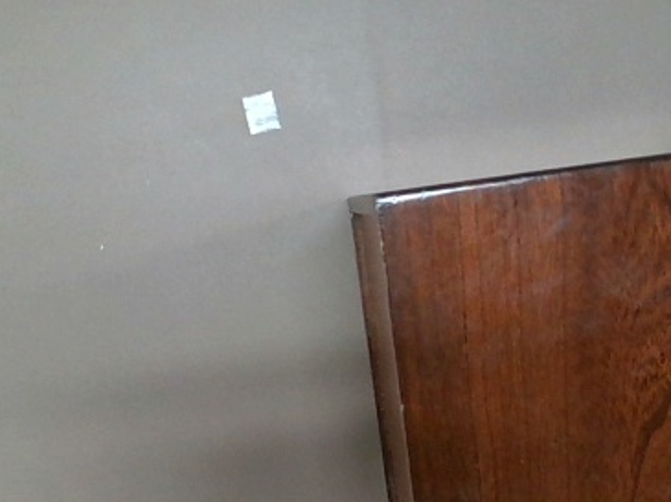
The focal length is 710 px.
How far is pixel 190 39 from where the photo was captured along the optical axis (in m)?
0.562

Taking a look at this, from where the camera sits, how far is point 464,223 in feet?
1.212

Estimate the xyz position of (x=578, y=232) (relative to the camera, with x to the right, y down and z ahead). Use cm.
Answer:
(12.5, -0.9, 37.4)

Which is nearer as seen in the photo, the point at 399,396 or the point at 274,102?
the point at 399,396

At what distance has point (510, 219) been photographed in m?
0.371

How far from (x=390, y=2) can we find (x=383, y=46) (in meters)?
0.034

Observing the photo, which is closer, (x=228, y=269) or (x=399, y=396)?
(x=399, y=396)

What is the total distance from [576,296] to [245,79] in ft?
1.037

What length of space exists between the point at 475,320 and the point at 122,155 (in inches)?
12.93

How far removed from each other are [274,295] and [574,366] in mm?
267

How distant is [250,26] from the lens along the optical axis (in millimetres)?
564

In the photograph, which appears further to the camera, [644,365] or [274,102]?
[274,102]

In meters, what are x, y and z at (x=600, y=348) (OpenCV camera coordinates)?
(0.140, 0.052, 0.379)

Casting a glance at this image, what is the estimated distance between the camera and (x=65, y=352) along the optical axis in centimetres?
57.2

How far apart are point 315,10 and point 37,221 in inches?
10.86

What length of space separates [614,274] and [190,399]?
0.352m

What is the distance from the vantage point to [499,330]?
37.4 centimetres

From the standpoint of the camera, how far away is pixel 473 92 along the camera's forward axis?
1.895 ft

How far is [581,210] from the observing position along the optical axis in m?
0.373

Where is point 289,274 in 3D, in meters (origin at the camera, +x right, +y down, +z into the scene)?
(-0.038, 0.020, 0.578)

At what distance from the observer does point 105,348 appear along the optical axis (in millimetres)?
573
